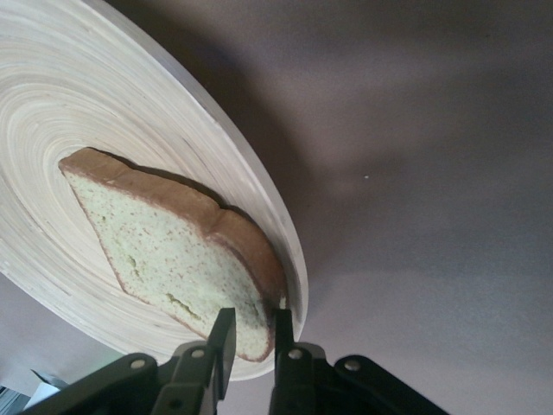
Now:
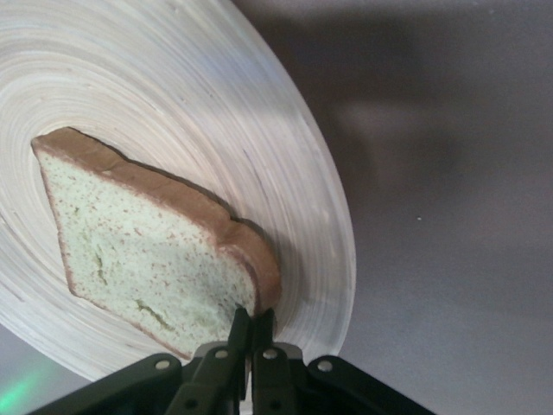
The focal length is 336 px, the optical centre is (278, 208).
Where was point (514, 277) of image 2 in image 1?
[469, 223]
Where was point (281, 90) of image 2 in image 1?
[176, 82]
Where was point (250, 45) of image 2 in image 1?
[142, 50]
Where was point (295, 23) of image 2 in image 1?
[207, 17]
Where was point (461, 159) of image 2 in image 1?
[383, 114]
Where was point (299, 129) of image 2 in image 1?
[201, 113]
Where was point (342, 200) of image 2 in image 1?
[256, 169]
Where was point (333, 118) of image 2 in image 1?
[263, 96]
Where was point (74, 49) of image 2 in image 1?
[45, 78]
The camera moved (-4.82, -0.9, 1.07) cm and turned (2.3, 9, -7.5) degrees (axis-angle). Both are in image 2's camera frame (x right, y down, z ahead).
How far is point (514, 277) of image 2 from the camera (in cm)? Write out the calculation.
Match in image 1: (469, 223)
Lens distortion: small
Without the rotation = (469, 223) rotated by (-2.3, -9, 7.5) degrees = (401, 255)
Shift in x = 401 − 514 = -113 px
Pixels from centre = 401 − 278 = 123 px
Depth = (focal length × move right − pixels from centre × move ahead) / shift = (336 × (-4.82) − 123 × 1.07) / (-113) = (-1619.52 − 131.61) / (-113) = -1751.13 / (-113) = 15.5 cm
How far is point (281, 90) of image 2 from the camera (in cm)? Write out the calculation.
Match in image 1: (176, 82)
Lens distortion: small
Without the rotation = (176, 82) rotated by (-2.3, -9, 7.5) degrees = (135, 74)
Shift in x = 135 − 281 = -146 px
Pixels from centre = 135 − 278 = -143 px
Depth = (focal length × move right − pixels from centre × move ahead) / shift = (336 × (-4.82) − (-143) × 1.07) / (-146) = (-1619.52 − (-153.01)) / (-146) = -1466.51 / (-146) = 10.0 cm
